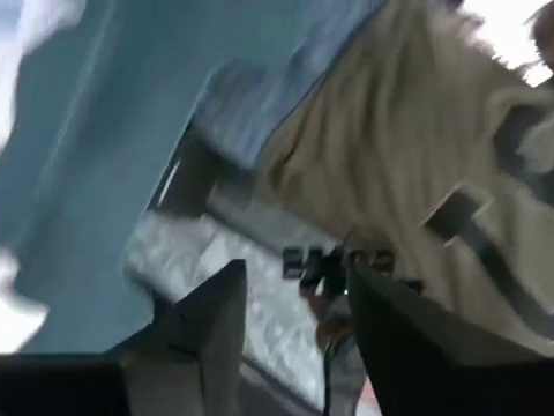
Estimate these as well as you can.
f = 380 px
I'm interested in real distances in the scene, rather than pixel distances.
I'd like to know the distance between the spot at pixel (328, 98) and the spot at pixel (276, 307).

1.344 m

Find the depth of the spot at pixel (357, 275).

0.098 m

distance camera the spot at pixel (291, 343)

1.784 m

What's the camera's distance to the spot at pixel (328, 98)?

0.588 m

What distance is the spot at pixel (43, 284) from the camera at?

0.260 m

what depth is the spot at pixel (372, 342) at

0.088 m

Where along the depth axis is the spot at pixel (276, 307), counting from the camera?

1.765 m

